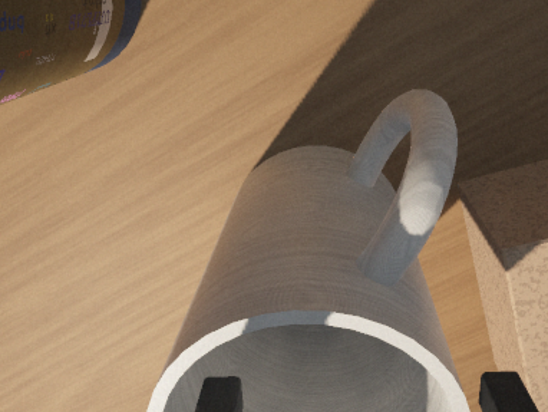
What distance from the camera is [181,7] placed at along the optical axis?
16.8 cm

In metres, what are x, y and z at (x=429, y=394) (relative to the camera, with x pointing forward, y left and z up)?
(0.126, -0.039, -0.047)

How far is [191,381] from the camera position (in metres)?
0.131

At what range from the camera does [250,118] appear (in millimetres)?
181

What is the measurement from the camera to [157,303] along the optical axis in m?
0.218

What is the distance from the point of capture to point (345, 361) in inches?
6.70

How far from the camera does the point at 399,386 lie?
144mm

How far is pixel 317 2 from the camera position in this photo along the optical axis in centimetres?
16.3

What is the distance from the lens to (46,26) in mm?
115

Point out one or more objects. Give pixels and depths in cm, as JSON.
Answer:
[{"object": "mug", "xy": [323, 384], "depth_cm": 16.4}]

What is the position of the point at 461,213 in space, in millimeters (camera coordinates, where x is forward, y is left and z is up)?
(188, -72, -3)
